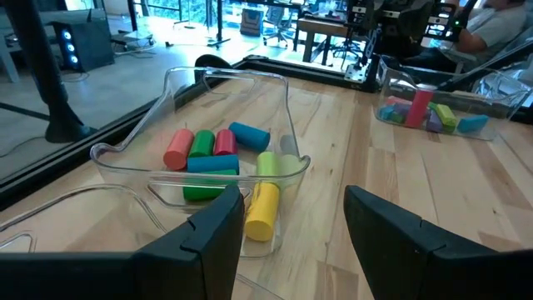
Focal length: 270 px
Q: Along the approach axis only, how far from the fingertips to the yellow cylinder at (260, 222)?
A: 5.1in from the fingertips.
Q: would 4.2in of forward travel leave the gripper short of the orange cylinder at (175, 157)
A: Yep
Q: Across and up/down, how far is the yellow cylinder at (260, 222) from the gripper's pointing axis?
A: You'd move 0.8in left and 3.9in down.
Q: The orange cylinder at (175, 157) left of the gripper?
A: Yep
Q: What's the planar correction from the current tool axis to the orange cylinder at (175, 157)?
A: Shift 5.2in left and 2.7in down.
